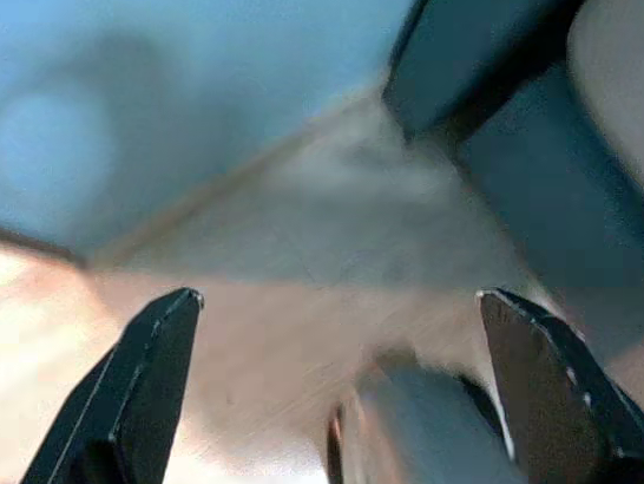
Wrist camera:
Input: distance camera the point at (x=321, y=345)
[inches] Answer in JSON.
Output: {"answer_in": 23.1}
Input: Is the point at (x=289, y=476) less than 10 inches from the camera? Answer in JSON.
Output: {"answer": false}
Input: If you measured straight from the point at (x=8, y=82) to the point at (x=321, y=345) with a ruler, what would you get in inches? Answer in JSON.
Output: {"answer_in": 17.0}
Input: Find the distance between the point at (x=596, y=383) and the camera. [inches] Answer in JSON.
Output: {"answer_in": 3.0}
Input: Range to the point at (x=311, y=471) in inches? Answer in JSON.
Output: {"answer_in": 22.3}
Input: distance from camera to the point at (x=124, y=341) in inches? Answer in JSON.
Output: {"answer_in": 3.3}
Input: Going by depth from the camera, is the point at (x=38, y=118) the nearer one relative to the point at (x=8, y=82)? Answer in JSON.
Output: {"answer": false}
